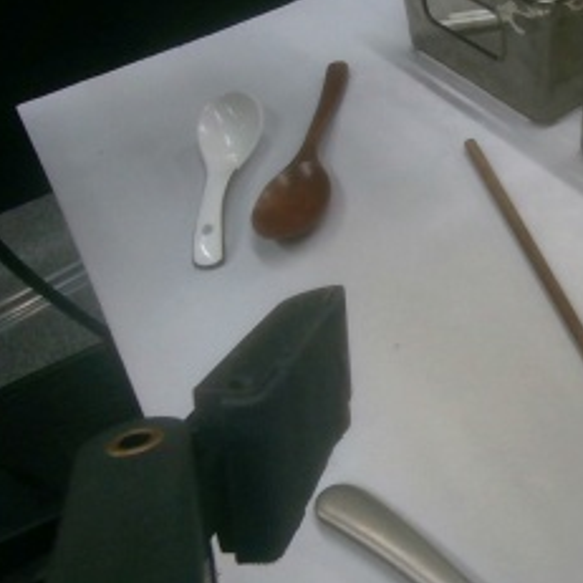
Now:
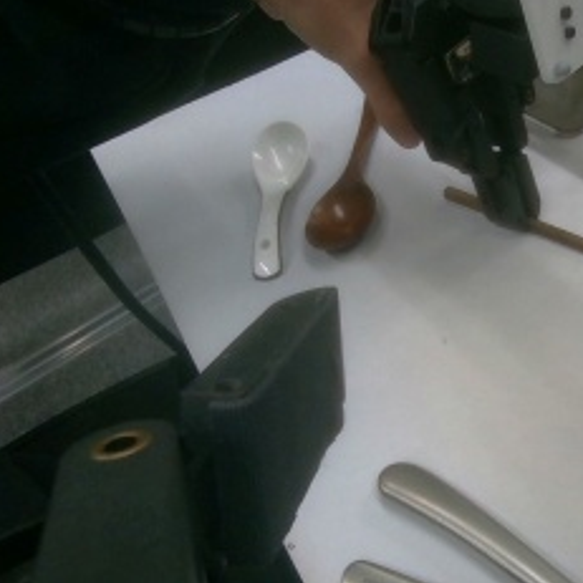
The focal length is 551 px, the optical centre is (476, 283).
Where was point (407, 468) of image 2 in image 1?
[348, 490]
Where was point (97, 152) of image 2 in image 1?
[24, 111]
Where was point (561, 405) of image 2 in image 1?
[517, 424]
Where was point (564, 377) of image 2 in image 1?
[522, 393]
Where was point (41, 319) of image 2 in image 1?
out of view
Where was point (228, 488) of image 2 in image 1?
on the gripper
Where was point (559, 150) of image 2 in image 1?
[529, 141]
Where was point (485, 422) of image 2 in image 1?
[435, 440]
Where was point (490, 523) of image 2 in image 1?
[434, 555]
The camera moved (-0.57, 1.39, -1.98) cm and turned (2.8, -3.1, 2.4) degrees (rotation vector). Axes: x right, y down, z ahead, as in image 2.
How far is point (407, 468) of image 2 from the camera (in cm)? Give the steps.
Same point in image 1: (348, 490)
Lens distortion: small
Without the rotation = (348, 490) rotated by (-2.8, 3.1, -2.4) degrees = (386, 524)
Shift in y = 524 - 468 = 56 px
Pixels from centre = 524 - 283 = 241 px
Depth = (focal length × move down - pixels from centre × move ahead) / shift = (551 × 1.39 - 241 × (-1.98)) / 56 = (765.89 - (-477.18)) / 56 = 1243.07 / 56 = 22.2 cm
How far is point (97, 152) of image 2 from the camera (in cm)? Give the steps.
Same point in image 1: (24, 111)
Lens distortion: small
Without the rotation = (24, 111) rotated by (-2.8, 3.1, -2.4) degrees = (71, 164)
Shift in x = 71 - 97 = -26 px
Pixels from centre = 71 - 476 = -405 px
Depth = (focal length × move right - pixels from centre × move ahead) / shift = (551 × (-0.57) - (-405) × (-1.98)) / (-26) = (-314.07 - 801.9) / (-26) = -1115.97 / (-26) = 42.9 cm
